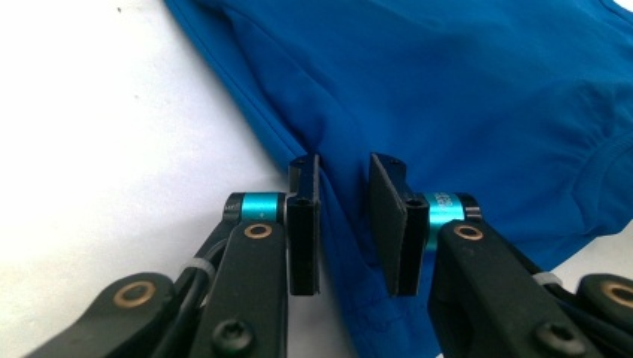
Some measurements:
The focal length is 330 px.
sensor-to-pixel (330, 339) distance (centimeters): 10.1
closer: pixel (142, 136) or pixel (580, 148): pixel (142, 136)
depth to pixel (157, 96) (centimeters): 12.0
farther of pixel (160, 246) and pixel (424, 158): pixel (424, 158)
